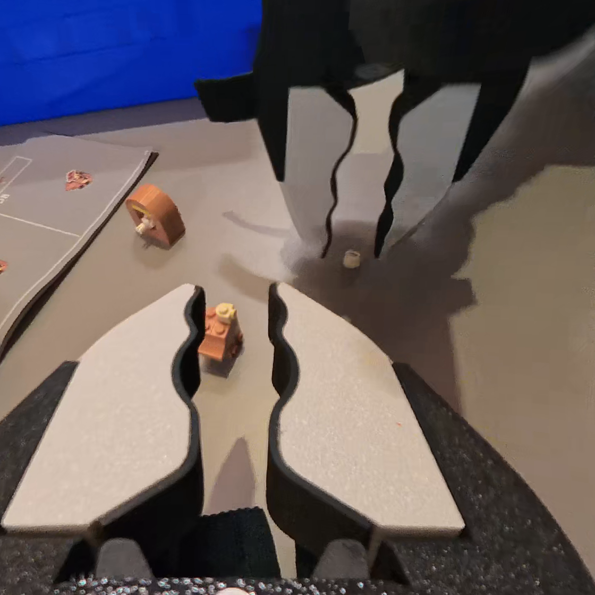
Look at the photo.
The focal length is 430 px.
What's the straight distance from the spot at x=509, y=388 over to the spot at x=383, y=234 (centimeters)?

About 9.3 centimeters

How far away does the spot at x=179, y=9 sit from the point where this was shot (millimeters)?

About 308 millimeters

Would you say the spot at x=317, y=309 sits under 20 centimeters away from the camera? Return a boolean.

True

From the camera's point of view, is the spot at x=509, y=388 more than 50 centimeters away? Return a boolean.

False

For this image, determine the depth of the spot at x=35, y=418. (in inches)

About 2.8 inches

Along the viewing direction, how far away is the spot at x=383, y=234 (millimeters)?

About 222 millimeters

